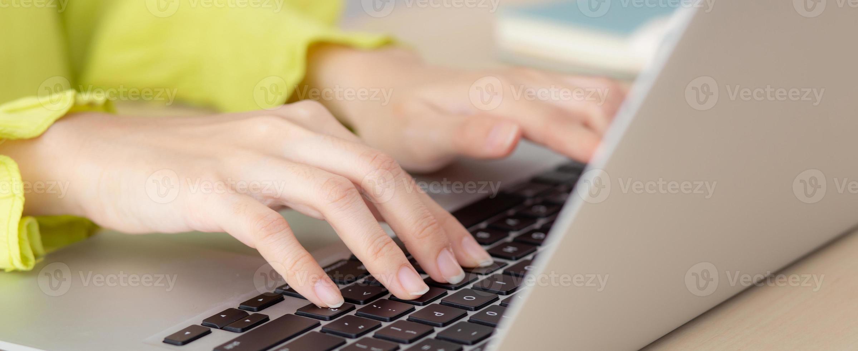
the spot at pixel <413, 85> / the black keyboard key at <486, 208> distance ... 5 inches.
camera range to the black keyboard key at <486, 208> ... 21 inches.
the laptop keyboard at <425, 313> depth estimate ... 16 inches.
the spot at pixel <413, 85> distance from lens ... 25 inches.
